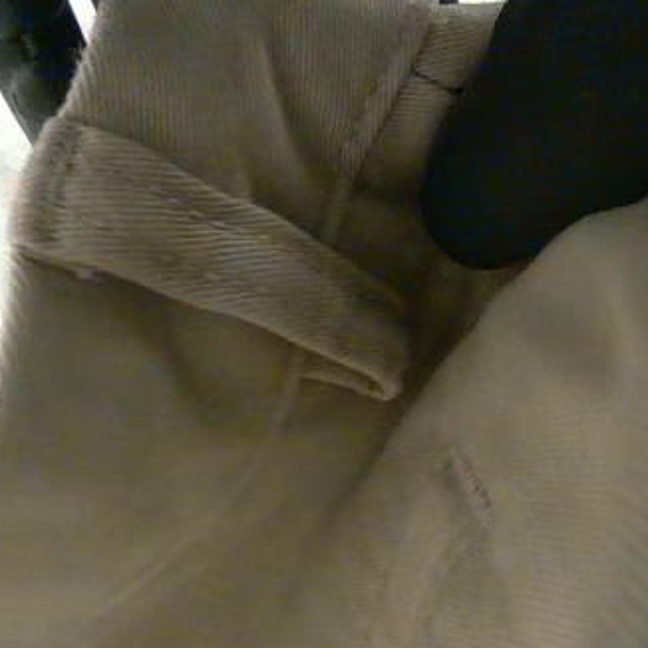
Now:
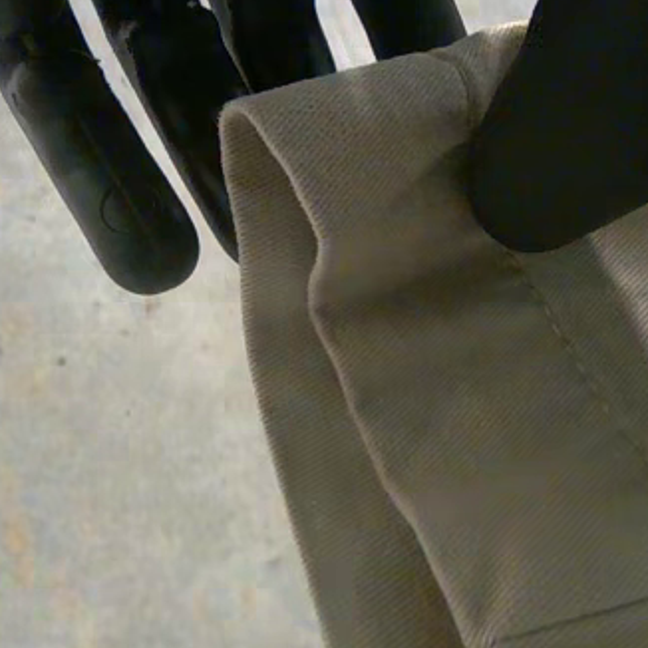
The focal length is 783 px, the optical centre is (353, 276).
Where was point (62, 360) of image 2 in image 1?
out of view
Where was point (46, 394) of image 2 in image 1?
out of view
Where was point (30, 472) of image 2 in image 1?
out of view
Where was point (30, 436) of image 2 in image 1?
out of view
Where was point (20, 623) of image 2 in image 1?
out of view
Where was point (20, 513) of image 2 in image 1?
out of view
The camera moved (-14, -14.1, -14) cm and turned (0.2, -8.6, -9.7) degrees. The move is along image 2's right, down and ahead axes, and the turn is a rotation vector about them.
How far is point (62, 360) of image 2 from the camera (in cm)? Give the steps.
In image 1: out of view, so can't triangulate
Estimated depth ~ 76.6 cm
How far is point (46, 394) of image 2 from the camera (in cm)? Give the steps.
In image 1: out of view, so can't triangulate
Estimated depth ~ 75.3 cm
